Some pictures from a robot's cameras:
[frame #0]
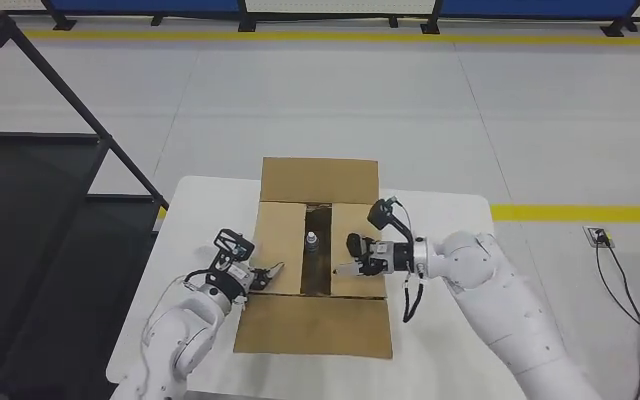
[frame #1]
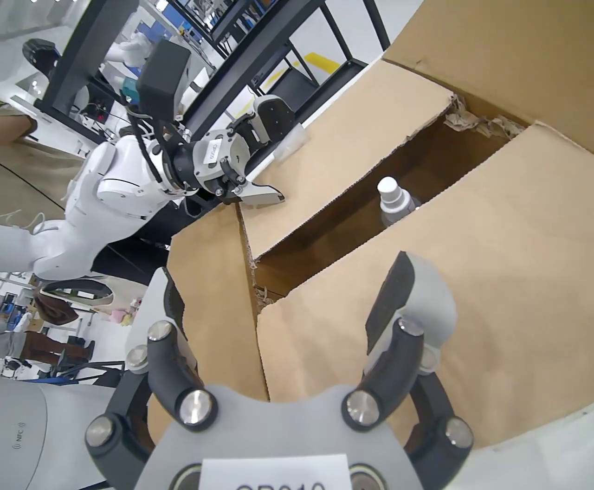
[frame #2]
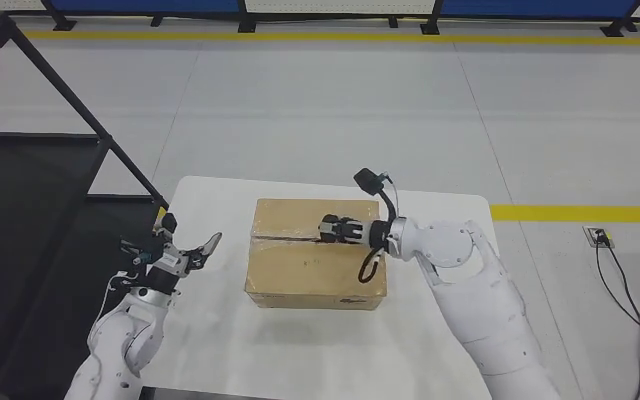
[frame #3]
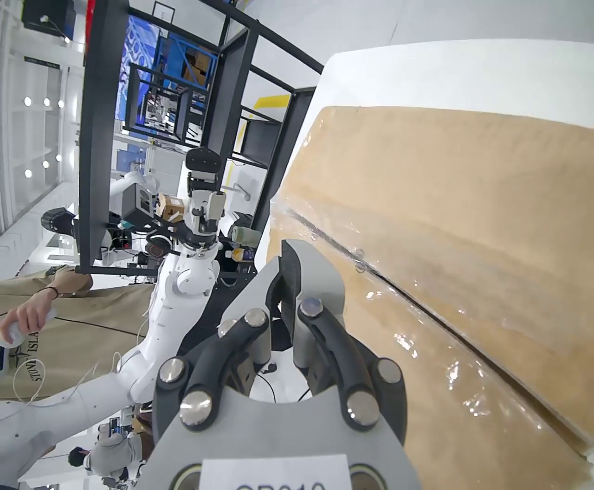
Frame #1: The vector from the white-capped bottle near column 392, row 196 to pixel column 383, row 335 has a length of 0.151 m.
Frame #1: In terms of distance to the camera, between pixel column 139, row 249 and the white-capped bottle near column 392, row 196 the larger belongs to pixel column 139, row 249.
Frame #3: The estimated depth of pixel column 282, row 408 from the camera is 0.063 m.
